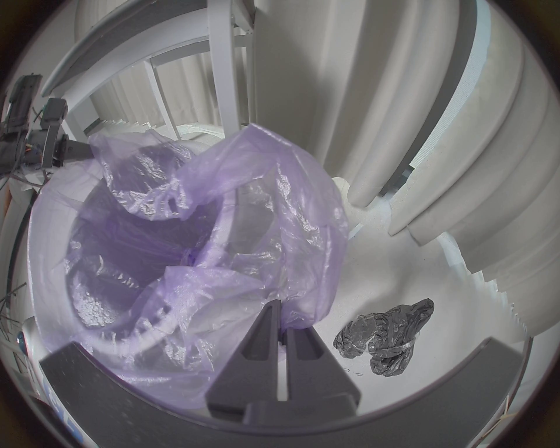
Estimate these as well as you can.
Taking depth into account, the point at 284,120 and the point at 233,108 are 23.9 centimetres apart.
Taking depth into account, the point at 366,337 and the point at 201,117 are 88.7 centimetres apart.
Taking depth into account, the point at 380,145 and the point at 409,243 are 30.6 centimetres apart.
